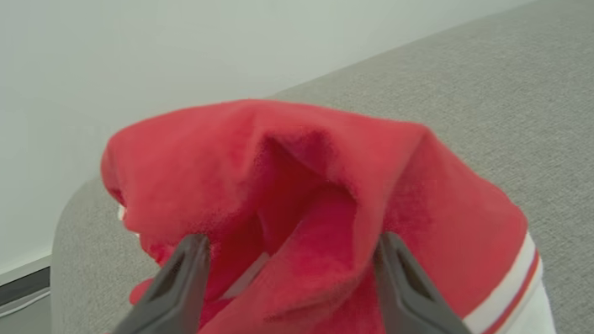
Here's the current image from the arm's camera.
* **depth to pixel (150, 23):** 57.7 centimeters
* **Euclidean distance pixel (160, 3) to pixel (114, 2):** 5.8 centimeters
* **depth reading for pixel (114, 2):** 54.4 centimeters
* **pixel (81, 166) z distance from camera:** 63.8 centimeters
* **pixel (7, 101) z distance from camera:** 54.5 centimeters
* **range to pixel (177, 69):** 63.1 centimeters
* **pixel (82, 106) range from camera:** 59.5 centimeters
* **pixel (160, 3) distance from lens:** 57.1 centimeters
